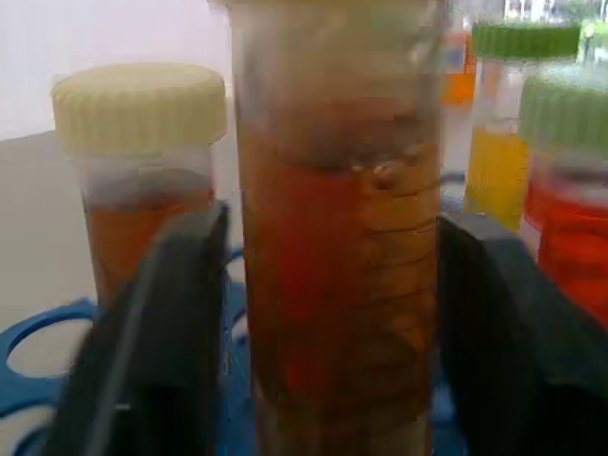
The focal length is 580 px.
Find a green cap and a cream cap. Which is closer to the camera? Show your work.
Green cap: at (504, 41), depth ~ 19.0 cm
Cream cap: at (115, 109), depth ~ 10.5 cm
Depths: 10.5 < 19.0
Answer: cream cap
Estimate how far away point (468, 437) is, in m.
0.08
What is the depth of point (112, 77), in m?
0.12
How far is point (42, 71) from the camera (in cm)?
56.9
